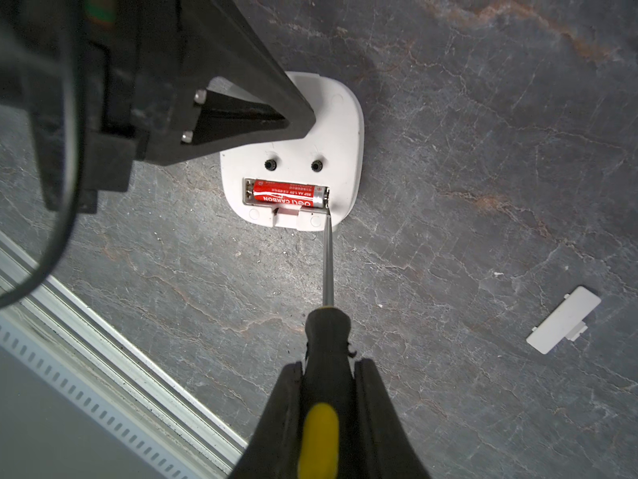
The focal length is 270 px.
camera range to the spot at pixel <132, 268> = 10 inches
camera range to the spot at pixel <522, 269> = 8 inches
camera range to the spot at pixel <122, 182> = 3 inches
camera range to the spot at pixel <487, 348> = 9 inches
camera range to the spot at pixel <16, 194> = 10 inches
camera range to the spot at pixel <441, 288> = 9 inches
